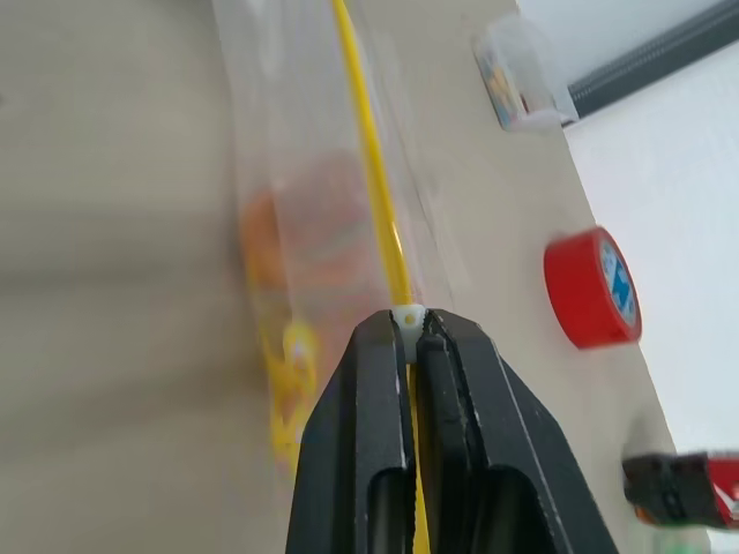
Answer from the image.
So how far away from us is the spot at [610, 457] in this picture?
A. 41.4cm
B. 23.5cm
A
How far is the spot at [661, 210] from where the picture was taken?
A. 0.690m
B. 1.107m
A
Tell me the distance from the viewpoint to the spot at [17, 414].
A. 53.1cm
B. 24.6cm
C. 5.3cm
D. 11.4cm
D
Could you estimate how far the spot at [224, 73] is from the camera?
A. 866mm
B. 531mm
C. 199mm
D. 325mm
C
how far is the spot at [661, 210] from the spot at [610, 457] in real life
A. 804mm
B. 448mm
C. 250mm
B
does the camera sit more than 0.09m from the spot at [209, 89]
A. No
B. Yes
B
